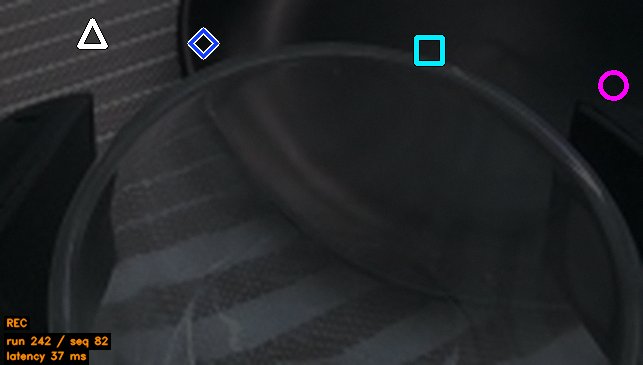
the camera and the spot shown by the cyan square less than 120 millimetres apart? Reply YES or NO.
NO.
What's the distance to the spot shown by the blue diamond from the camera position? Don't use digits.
Two hundred thirty-three millimetres.
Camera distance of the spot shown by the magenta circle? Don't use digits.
Two hundred fifty-two millimetres.
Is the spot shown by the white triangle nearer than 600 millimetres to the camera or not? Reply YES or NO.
YES.
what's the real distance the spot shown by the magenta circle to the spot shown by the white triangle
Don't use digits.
One hundred eighty millimetres.
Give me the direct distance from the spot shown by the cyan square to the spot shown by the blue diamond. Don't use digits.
Seventy-eight millimetres.
